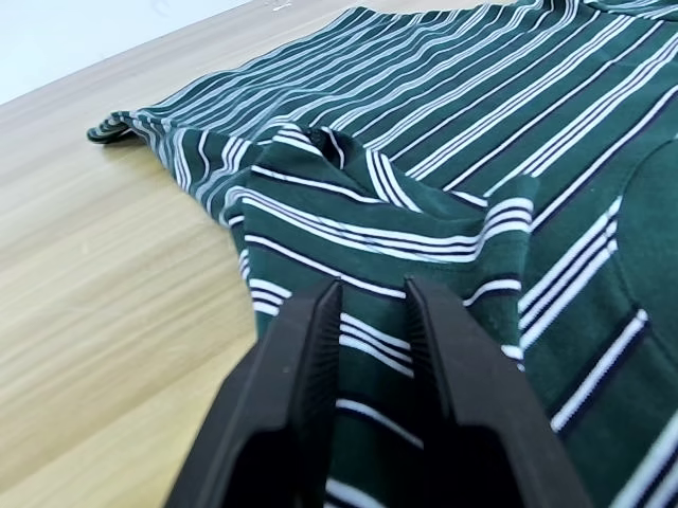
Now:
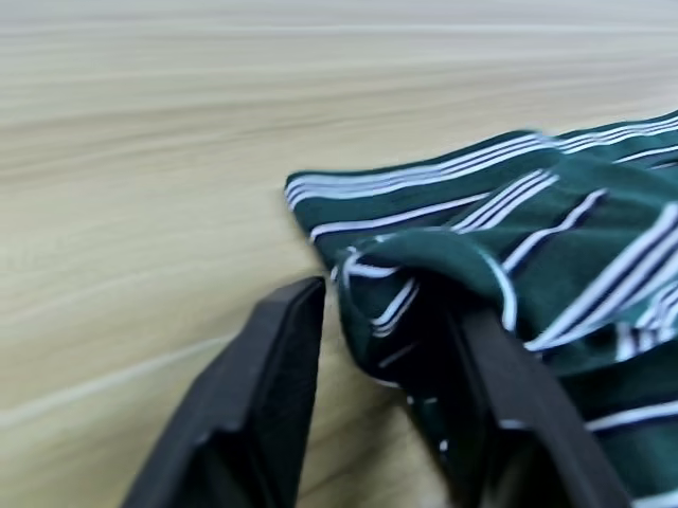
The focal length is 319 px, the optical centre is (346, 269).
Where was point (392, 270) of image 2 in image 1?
moved
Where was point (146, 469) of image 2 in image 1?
on the gripper
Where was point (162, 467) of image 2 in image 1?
on the gripper
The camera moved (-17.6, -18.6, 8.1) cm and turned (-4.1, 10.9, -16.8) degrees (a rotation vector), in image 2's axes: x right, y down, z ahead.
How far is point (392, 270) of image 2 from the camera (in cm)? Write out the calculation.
Same point in image 1: it moved, so can't triangulate
Depth by eye ≈ 8.2 cm
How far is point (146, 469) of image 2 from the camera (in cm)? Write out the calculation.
Same point in image 1: it moves with the camera, so can't triangulate
Depth by eye ≈ 4.7 cm
